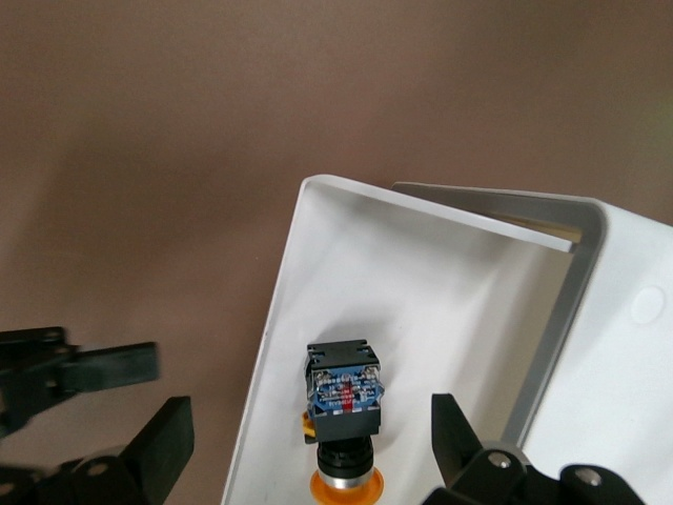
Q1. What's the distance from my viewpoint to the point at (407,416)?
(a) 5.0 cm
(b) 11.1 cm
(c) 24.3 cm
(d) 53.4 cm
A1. (c)

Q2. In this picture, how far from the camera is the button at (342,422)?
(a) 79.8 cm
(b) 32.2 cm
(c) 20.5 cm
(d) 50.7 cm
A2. (c)

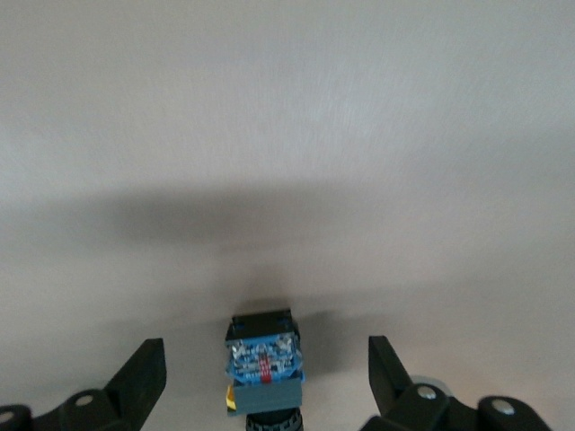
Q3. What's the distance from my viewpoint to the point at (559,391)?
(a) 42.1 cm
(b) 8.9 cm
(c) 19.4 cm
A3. (c)

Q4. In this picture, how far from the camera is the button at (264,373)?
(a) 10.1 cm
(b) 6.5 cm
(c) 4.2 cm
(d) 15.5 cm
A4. (d)

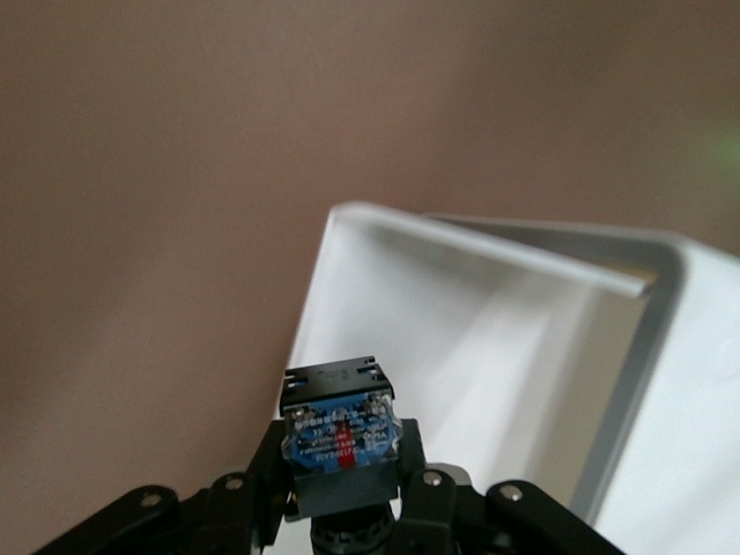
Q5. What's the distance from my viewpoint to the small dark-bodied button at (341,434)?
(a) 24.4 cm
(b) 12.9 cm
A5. (b)

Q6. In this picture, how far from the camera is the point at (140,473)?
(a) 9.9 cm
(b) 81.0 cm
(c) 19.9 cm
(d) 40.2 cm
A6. (d)

